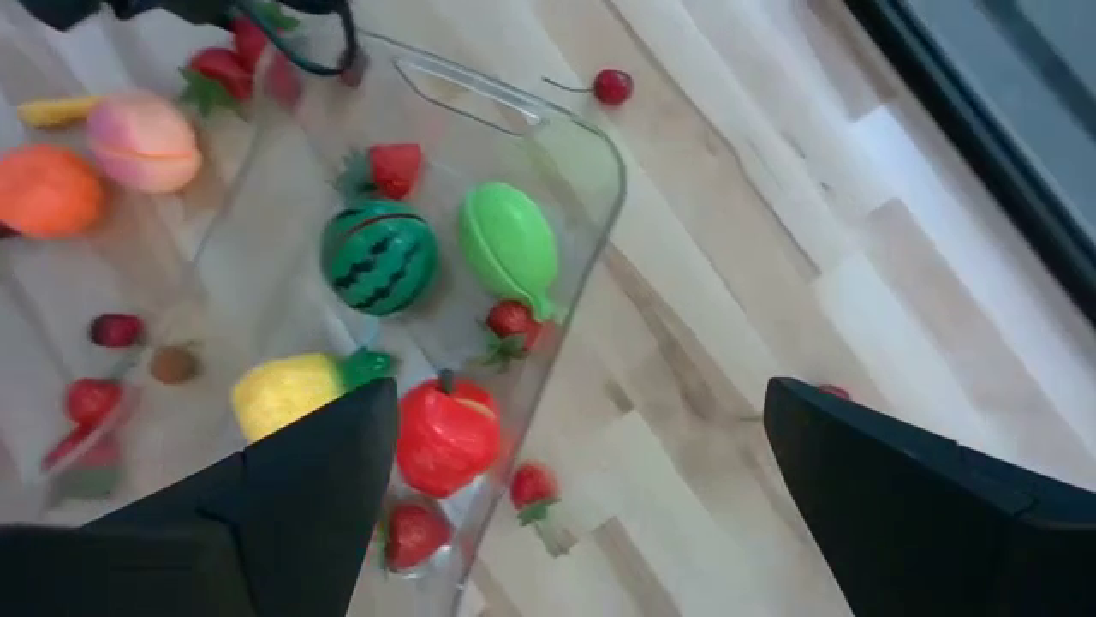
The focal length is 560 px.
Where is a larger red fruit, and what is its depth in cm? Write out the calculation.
Location: (451, 436)
Edge pixels: (414, 388), (474, 477)
Apparent size = sqrt((474 - 414)^2 + (477 - 388)^2) = 107 px
Physical size ≈ 5.4 cm
Depth = focal length * physical size / apparent size = 560 * 5.4 / 107 = 28.3 cm
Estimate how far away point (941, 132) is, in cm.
36.5
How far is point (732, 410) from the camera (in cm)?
33.3
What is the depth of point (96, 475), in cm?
30.9
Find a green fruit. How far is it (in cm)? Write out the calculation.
Location: (504, 230)
Edge pixels: (472, 189), (553, 310)
Apparent size = sqrt((553 - 472)^2 + (310 - 189)^2) = 146 px
Physical size ≈ 8.0 cm
Depth = focal length * physical size / apparent size = 560 * 8.0 / 146 = 30.7 cm
